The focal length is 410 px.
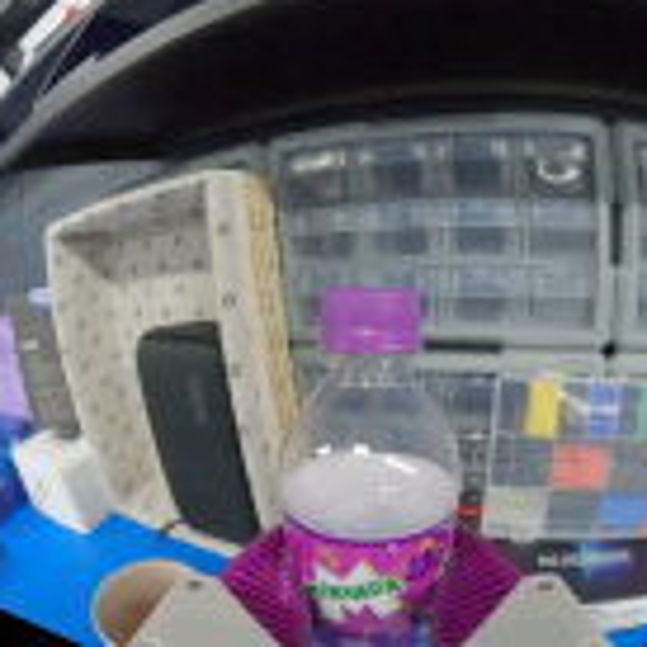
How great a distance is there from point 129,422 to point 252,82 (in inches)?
15.76

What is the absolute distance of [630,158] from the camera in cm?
22.3

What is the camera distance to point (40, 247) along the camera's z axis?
0.776 m

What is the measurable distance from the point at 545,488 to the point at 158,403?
0.322m

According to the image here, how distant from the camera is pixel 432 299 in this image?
319 millimetres

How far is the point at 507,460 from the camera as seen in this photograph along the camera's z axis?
0.271 metres

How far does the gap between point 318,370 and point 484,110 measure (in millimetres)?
336

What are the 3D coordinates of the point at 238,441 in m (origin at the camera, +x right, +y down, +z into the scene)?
(-0.068, 0.091, 0.312)

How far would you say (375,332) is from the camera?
100mm

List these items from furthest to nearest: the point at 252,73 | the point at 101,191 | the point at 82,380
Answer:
the point at 101,191, the point at 82,380, the point at 252,73

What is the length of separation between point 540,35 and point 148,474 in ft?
2.005

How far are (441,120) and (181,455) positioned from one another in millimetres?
350

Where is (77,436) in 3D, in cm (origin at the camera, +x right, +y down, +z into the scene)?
(-32.0, 13.7, 44.8)

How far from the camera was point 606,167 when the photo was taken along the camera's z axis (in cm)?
23.4

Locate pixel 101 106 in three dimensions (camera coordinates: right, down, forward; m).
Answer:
(-0.198, -0.192, 0.283)

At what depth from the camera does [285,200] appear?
0.342 meters

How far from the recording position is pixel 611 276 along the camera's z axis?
253 mm

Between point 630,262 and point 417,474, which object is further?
point 630,262

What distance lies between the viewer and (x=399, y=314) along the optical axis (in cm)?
10.0

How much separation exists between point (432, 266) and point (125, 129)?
378 mm

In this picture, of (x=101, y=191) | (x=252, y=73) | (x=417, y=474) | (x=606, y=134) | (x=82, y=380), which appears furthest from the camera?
(x=101, y=191)
